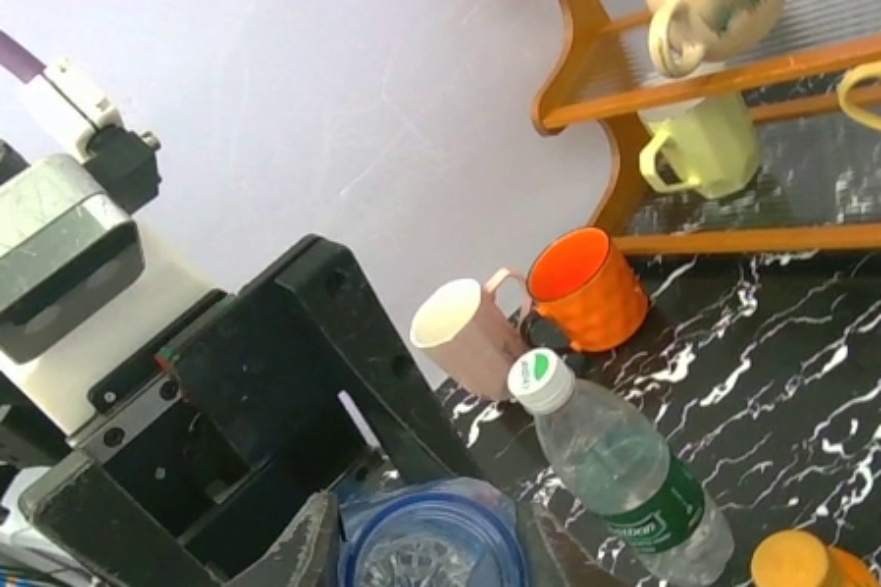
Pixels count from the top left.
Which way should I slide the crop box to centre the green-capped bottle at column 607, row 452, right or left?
Right

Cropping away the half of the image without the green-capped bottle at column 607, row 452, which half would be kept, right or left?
Right

